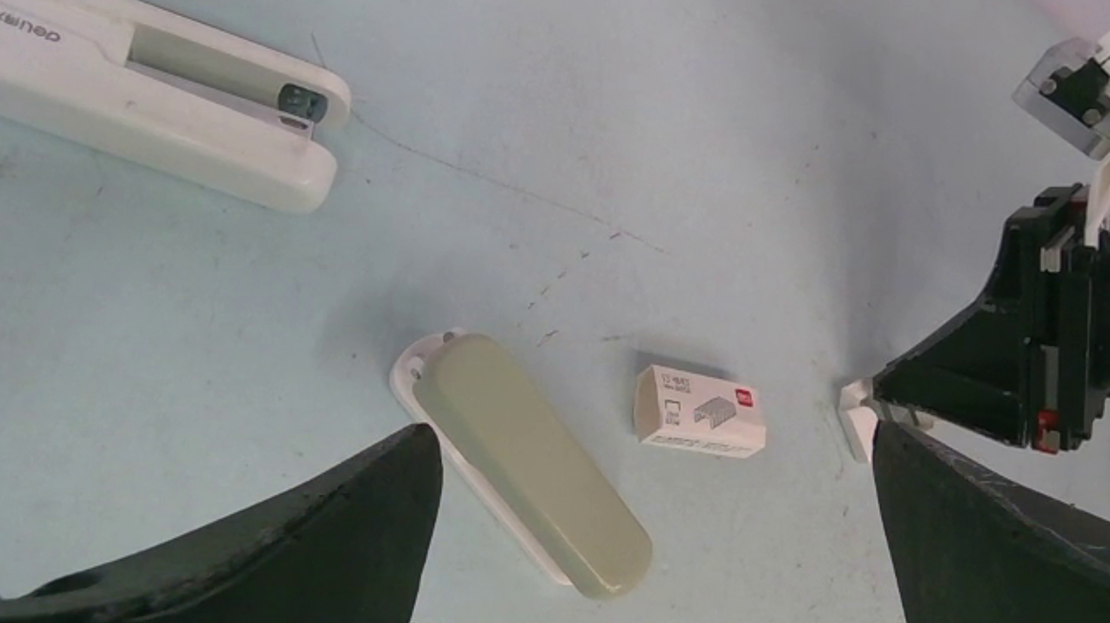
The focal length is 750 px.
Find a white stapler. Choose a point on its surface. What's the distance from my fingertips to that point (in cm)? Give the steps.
Where the fingertips would meet: pixel (655, 442), depth ≈ 14.9 cm
White stapler: pixel (56, 52), depth ≈ 20.6 cm
Ahead = object depth - fingertip depth = 20.6 - 14.9 = 5.7 cm
Right of the fingertips ≈ -16.8 cm
Down from the fingertips ≈ -10.2 cm
Total distance = √(ahead² + right² + down²) = √(5.7² + (-16.8)² + (-10.2)²) = 20.5 cm
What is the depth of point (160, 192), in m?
0.24
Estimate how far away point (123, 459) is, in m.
0.21
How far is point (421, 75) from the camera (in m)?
0.30
